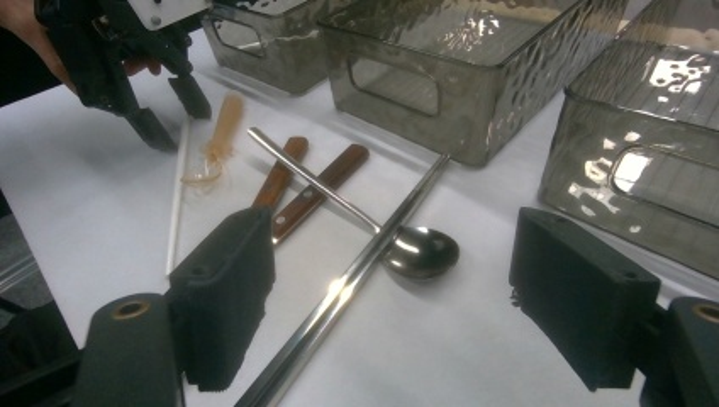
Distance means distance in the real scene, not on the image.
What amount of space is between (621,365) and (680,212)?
14.6cm

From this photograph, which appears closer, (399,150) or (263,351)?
(263,351)

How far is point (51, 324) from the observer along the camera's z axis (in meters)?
0.272

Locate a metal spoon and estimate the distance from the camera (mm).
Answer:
(416, 250), 200 mm

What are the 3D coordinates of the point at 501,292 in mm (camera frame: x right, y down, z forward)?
(75, 47, 193)

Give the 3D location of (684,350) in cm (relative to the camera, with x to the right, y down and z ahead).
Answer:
(5.1, 2.3, 5.7)

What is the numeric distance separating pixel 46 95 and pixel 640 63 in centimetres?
59.7

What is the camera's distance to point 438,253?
7.66 inches

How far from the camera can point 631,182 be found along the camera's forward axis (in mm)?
184

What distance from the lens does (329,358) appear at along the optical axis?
0.589 ft

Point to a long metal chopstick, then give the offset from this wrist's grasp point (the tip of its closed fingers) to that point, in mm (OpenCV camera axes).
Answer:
(339, 294), offset (-19, 43, 90)

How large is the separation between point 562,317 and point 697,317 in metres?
0.025

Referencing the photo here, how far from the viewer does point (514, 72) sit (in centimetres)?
22.2

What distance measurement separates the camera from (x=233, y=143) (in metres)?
0.315

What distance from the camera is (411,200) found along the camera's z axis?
0.241 m

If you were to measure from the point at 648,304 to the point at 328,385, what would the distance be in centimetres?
14.0

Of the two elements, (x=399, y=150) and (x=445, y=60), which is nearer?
(x=445, y=60)

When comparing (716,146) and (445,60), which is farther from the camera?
(445,60)

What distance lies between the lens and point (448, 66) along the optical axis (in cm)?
21.8
